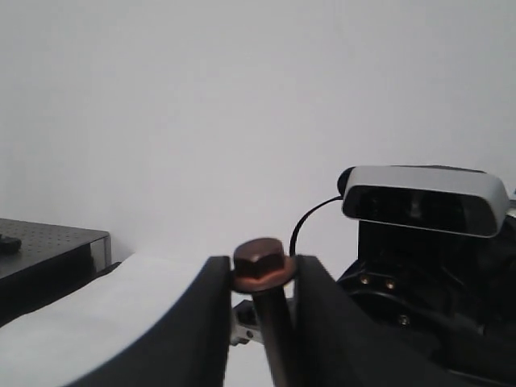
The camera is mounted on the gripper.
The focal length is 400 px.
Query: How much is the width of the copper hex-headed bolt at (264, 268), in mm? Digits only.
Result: 16
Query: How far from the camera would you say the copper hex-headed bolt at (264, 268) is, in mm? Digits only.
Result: 104
